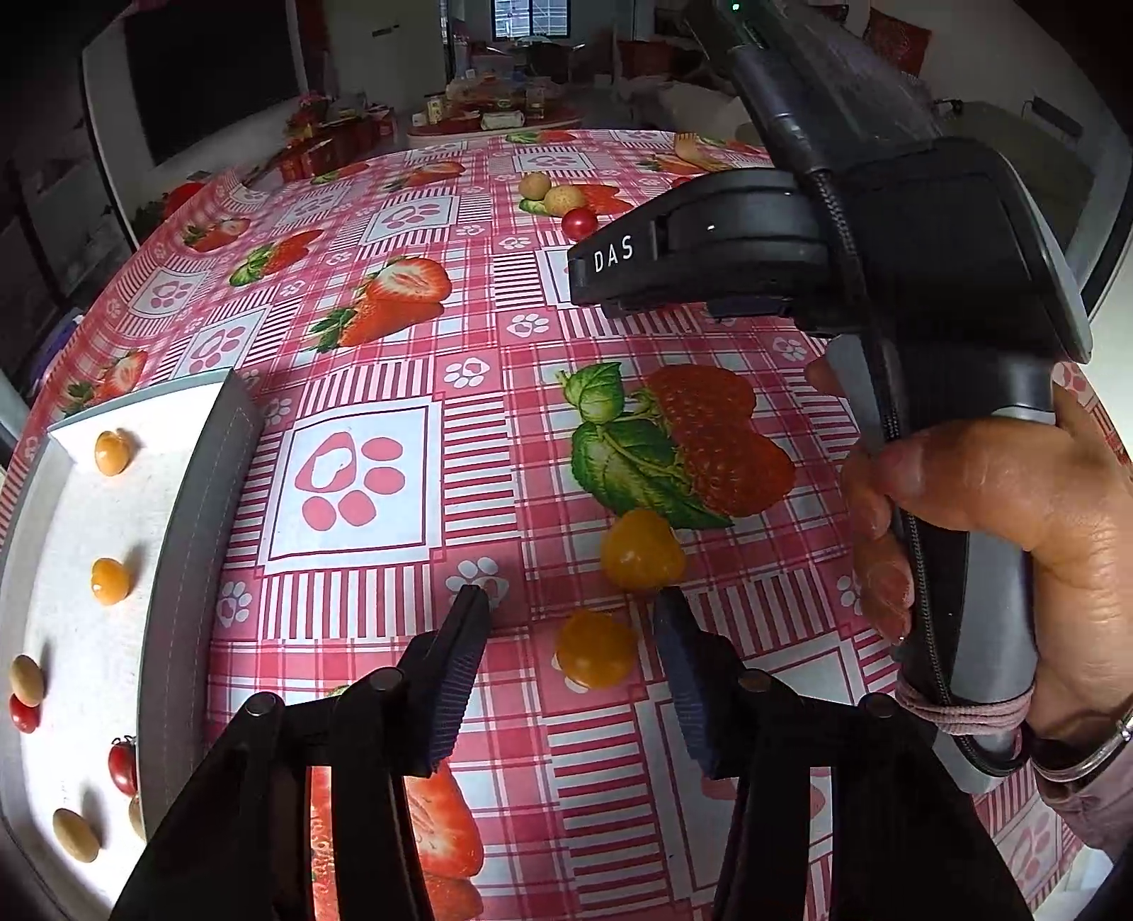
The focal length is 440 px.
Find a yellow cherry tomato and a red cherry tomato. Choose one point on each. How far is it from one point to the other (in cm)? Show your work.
Yellow cherry tomato: pixel (643, 557), depth ≈ 11.6 cm
Red cherry tomato: pixel (580, 222), depth ≈ 23.3 cm
Difference across the image ≈ 18.0 cm
Depth difference = 23.3 - 11.6 = 11.7 cm
Distance = √(difference across the image² + depth difference²) = √(18.0² + 11.7²) = 21.5 cm
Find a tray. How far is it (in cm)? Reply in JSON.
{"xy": [202, 455], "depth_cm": 12.0}
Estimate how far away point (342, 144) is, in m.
2.093
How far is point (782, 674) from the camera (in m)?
0.114
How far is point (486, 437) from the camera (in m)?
0.160
